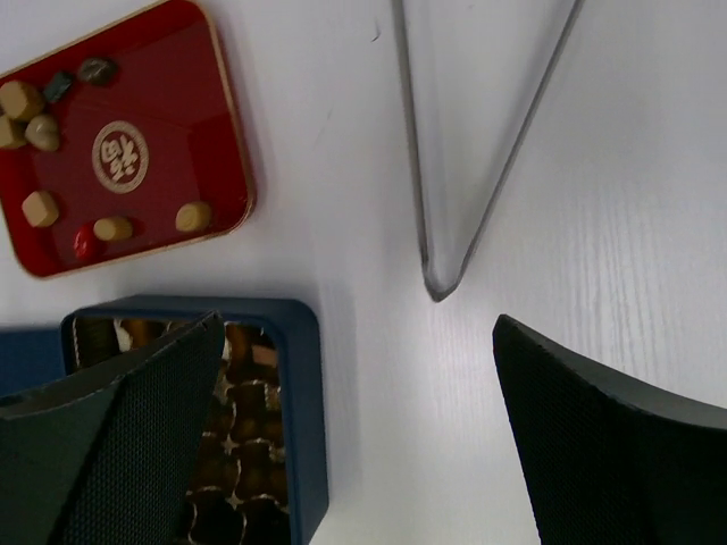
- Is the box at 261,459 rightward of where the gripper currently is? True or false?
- false
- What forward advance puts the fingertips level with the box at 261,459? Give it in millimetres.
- The box at 261,459 is 22 mm ahead.
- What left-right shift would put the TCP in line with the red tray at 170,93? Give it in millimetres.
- About 145 mm to the left.
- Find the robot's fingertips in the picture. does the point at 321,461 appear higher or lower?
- The point at 321,461 is lower in the picture.
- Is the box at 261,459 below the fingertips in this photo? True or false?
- True.
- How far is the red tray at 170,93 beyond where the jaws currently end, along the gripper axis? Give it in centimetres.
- The red tray at 170,93: 23.4 cm.
